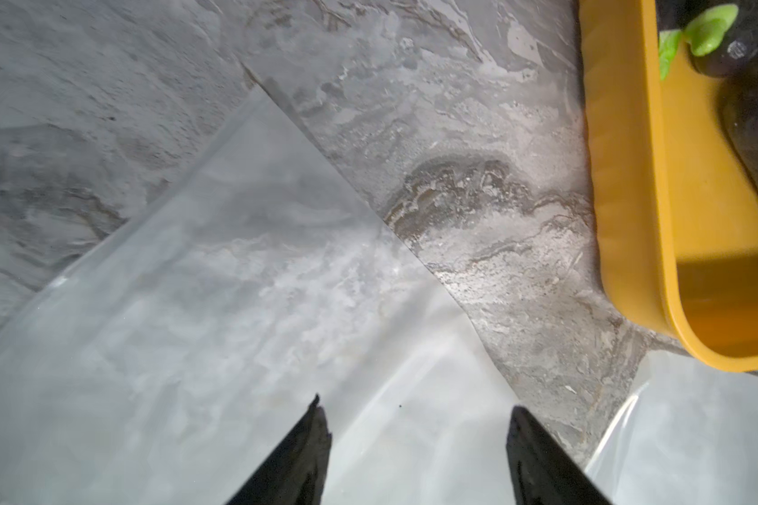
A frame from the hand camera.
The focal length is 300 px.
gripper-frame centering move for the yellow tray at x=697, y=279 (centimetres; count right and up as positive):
23, -4
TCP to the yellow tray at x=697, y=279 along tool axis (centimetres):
15
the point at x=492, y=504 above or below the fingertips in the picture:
below
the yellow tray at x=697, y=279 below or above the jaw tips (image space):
above
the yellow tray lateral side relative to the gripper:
right
